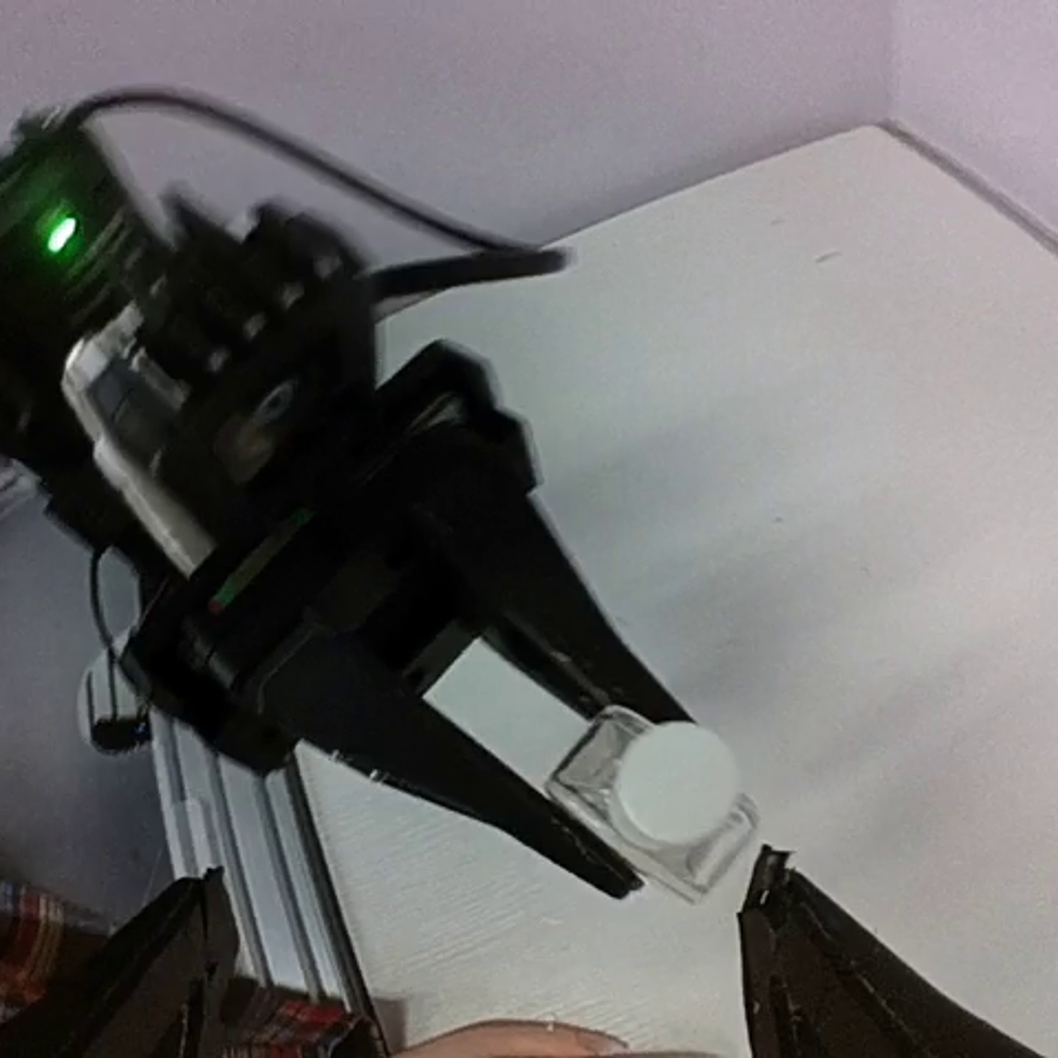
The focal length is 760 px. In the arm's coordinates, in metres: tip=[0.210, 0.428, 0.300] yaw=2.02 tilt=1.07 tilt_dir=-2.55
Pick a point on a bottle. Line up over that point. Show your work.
Bottle: at (657, 807)
Where the gripper would land: (645, 958)
Error right in the picture: about 0.020 m
Error up in the picture: about 0.019 m
Picture right, in the arm's axes = (cos(yaw), sin(yaw)) = (cos(2.02), sin(2.02)) = (-0.434, 0.901)
Picture up, in the arm's axes = (-sin(yaw), cos(yaw)) = (-0.901, -0.434)
Move = error right * picture right + error up * picture up = 0.020 * (-0.434, 0.901) + 0.019 * (-0.901, -0.434) = (-0.026, 0.010) m
New position = tip + move = (0.210, 0.428) + (-0.026, 0.010) = (0.184, 0.438) m
Length of the move = sqrt((-0.026)^2 + 0.010^2) = 0.028 m
Lined up before moving (within 0.02 m)? 0.028 >= 0.02, so no
